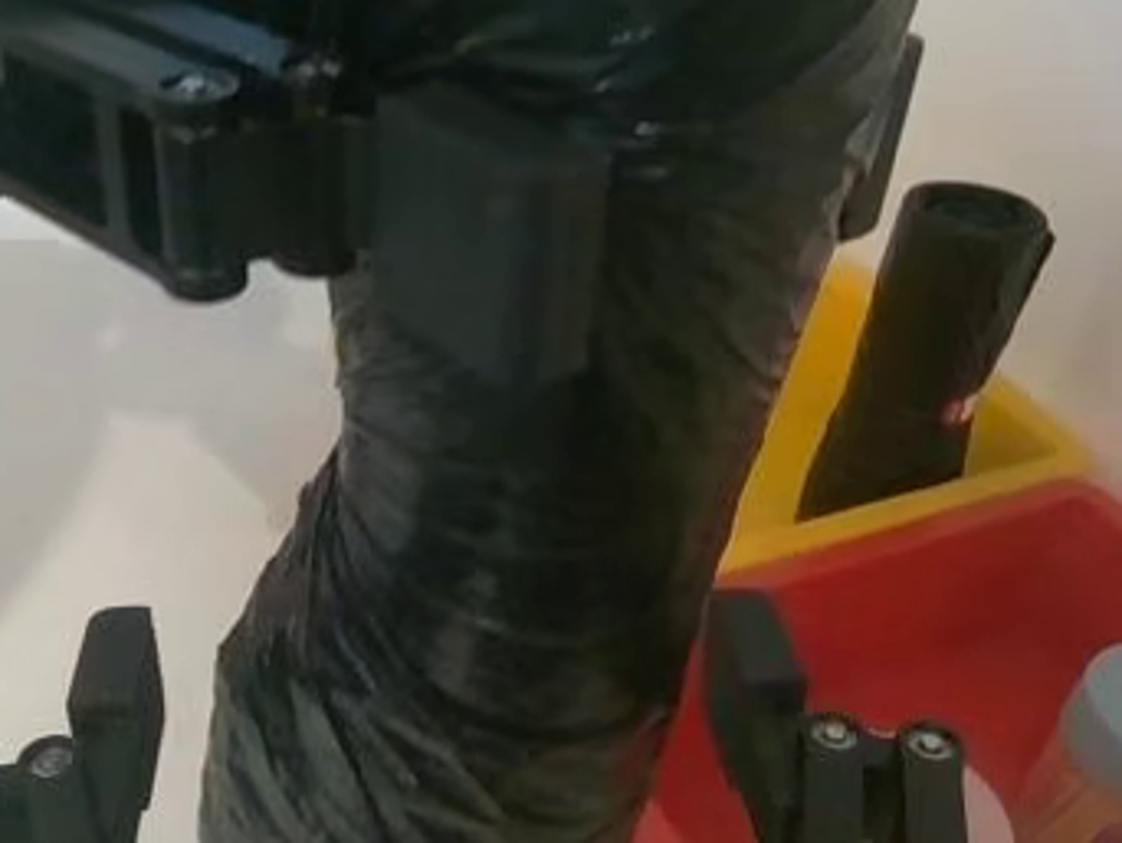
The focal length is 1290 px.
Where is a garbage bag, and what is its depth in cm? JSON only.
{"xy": [969, 247], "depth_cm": 41.2}
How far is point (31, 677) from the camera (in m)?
0.447
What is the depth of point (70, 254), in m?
0.654
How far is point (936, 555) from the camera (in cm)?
43.8
